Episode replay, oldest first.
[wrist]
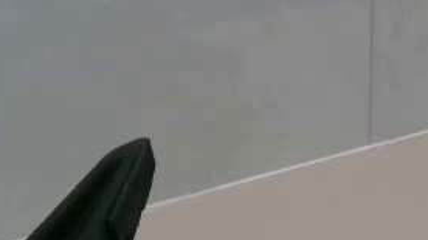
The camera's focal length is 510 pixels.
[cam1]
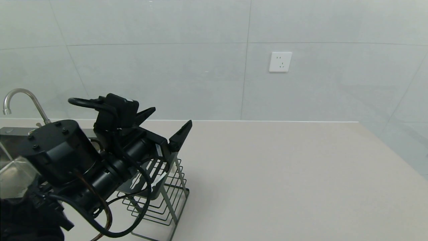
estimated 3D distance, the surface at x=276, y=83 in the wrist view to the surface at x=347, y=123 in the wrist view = 11 centimetres
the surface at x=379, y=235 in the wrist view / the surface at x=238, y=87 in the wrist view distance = 22 centimetres
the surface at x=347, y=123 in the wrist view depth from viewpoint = 60 centimetres
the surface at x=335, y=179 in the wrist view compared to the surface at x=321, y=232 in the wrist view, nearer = The surface at x=321, y=232 in the wrist view
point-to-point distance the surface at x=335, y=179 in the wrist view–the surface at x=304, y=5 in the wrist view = 20 centimetres
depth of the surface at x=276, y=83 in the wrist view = 56 centimetres
